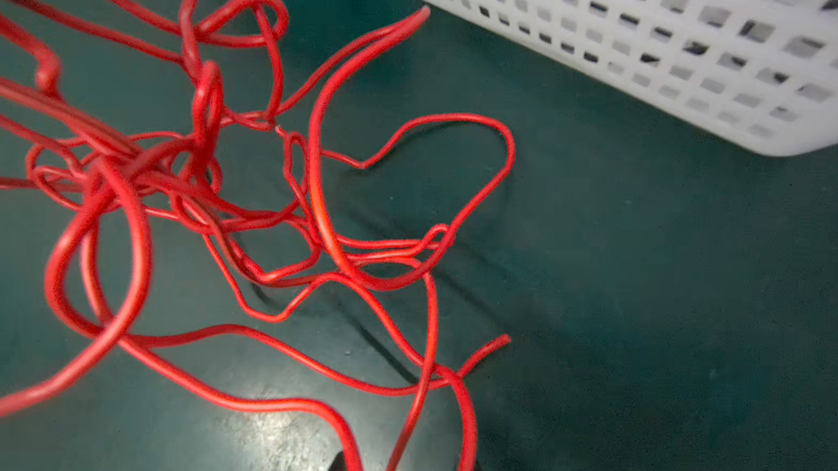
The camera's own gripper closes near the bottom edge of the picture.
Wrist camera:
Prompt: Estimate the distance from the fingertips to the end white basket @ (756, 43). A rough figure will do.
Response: About 14 cm straight-line.

